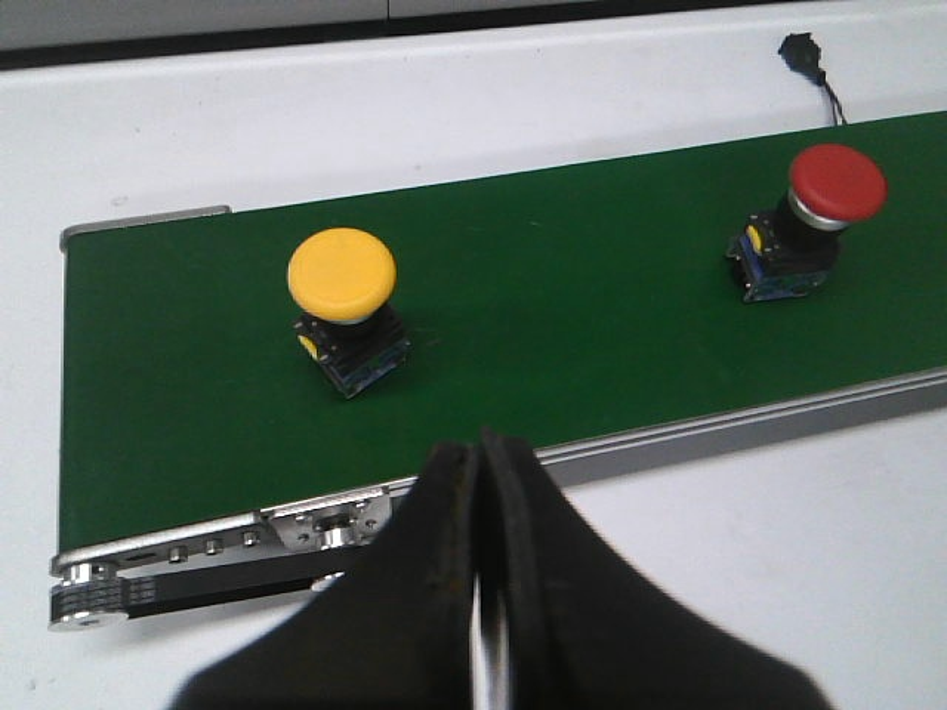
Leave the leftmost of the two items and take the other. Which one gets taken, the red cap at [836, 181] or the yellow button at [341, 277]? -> the red cap
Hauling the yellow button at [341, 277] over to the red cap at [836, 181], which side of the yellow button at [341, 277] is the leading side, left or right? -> right
